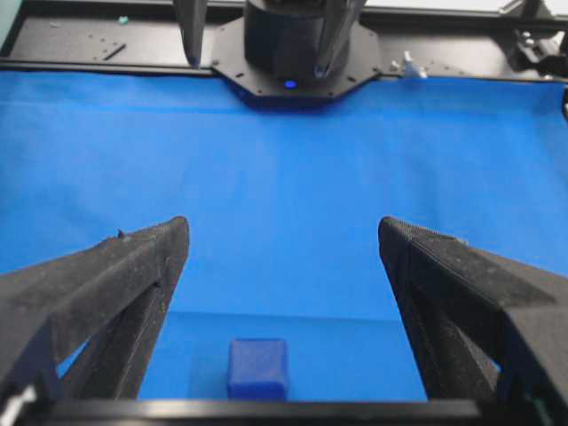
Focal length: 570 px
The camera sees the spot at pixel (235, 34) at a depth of 27 in.
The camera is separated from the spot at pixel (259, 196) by 21 in.
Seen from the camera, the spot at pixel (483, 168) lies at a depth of 23 in.
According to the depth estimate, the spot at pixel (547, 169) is 23 in from the camera.
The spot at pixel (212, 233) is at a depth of 20 in.
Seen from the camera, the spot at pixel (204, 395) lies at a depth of 16 in.
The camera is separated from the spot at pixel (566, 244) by 20 in.
